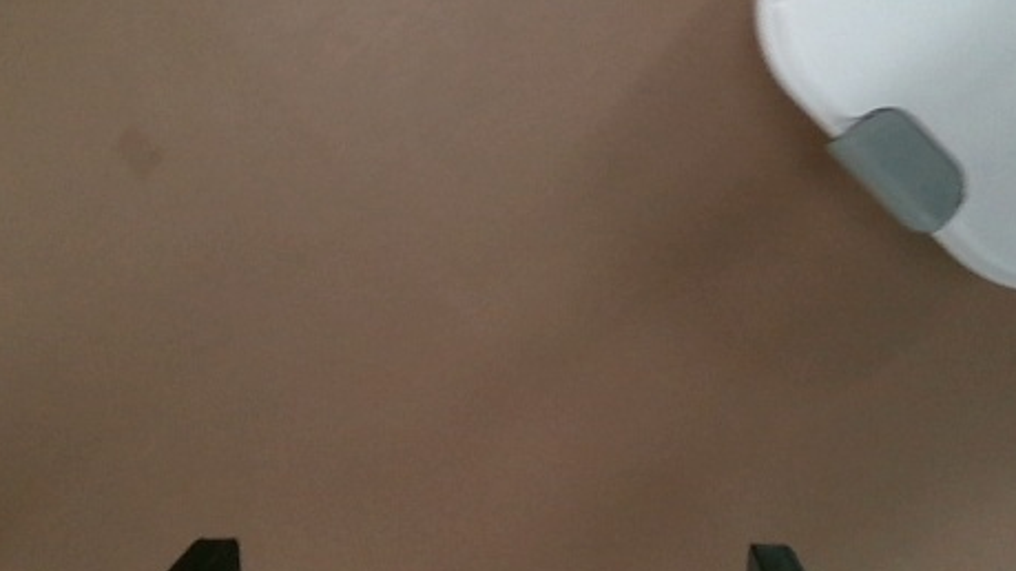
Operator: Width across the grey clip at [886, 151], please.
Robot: 3.6 cm.
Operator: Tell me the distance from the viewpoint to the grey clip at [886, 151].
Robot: 39.5 cm.
